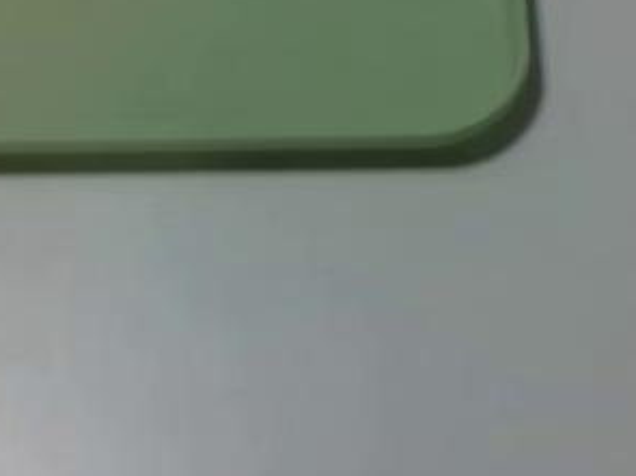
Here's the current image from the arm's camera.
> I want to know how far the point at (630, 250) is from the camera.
15.2 inches.
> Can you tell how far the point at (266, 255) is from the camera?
15.3 inches.
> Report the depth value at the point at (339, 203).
15.6 inches.
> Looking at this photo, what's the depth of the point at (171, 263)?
15.3 inches.
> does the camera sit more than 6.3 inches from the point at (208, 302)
Yes.
